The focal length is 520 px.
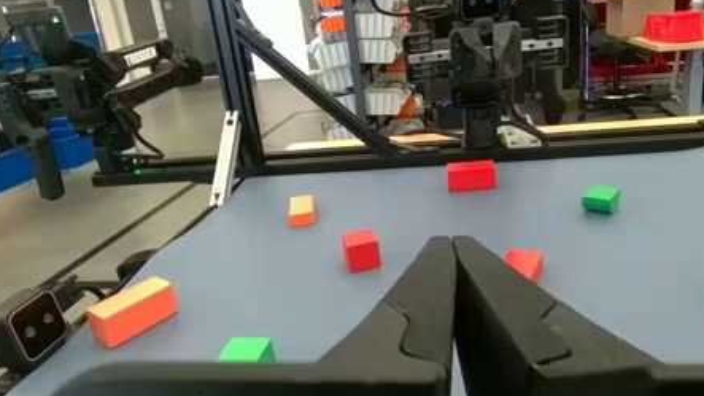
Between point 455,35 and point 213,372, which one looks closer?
point 213,372

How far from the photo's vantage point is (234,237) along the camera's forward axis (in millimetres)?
596

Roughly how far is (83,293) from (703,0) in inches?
107.10

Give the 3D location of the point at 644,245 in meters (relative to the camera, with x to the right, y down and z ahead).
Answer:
(0.268, 0.044, 0.451)

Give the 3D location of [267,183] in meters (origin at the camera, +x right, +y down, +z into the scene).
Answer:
(-0.120, -0.022, 0.764)

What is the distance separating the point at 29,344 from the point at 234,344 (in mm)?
171

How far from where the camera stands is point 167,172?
817 mm

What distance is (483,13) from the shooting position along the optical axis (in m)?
0.550

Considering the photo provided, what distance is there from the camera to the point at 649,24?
223.4 centimetres

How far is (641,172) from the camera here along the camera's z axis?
1.994 feet

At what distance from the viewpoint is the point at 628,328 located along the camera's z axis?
35.3cm

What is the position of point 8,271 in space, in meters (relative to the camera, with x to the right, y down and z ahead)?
(-1.625, 0.343, 2.619)

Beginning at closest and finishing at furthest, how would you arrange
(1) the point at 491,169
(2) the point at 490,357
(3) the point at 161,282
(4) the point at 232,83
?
1. (2) the point at 490,357
2. (3) the point at 161,282
3. (1) the point at 491,169
4. (4) the point at 232,83

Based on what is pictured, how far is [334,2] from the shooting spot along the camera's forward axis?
102.26 inches

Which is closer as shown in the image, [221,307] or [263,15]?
[221,307]

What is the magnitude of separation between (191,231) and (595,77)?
3.543m

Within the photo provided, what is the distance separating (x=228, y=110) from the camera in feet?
2.498

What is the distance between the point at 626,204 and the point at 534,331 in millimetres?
541

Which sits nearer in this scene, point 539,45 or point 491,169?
point 539,45

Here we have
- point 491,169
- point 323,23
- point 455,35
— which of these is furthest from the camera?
point 323,23

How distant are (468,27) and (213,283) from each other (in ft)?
1.213

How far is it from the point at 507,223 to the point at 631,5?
2.362 meters

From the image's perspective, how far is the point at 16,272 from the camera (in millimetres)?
2587
